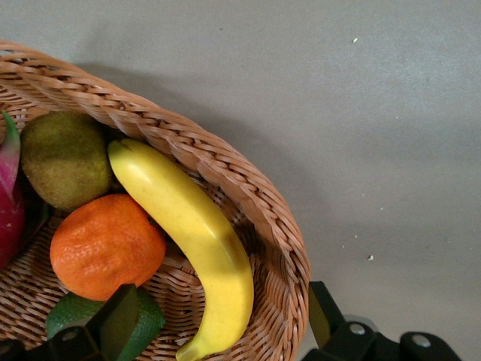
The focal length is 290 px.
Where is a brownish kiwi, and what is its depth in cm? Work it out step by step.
Position in the image: (66, 158)
Endpoints: (43, 115), (88, 202)
Apparent size = sqrt((88 - 43)^2 + (202 - 115)^2) = 98 px
Real size ≈ 6.4 cm
Distance from the camera = focal length * real size / apparent size = 290 * 6.4 / 98 = 18.9 cm
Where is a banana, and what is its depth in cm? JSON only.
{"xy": [192, 237], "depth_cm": 19.9}
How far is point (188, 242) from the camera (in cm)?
20.1
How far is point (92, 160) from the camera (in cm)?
19.6
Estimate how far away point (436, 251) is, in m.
0.249
